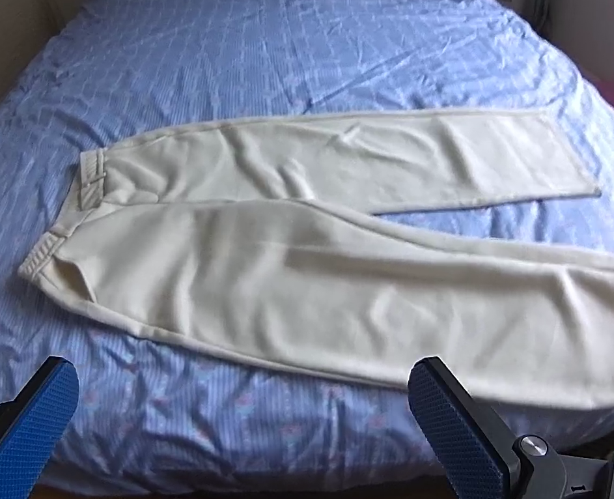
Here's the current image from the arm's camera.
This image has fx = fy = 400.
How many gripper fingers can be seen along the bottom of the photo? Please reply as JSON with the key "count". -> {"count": 2}
Tell me the distance from the viewpoint to the spot at pixel <335, 371>. -> 442 mm
At what distance from the camera does the blue bed cover located at <271, 39> appear? -> 900 mm
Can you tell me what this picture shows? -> A pair of cream-coloured trousers is laid out flat on a bed with a blue patterned cover, with the two gripper fingers visible at the bottom.
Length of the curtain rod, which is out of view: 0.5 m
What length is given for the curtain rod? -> 0.5 m
How far does the camera sit from the spot at pixel <540, 202>? -> 574 mm
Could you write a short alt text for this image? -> Pale trousers spread out on a blue bed, seen from a gripper's camera.
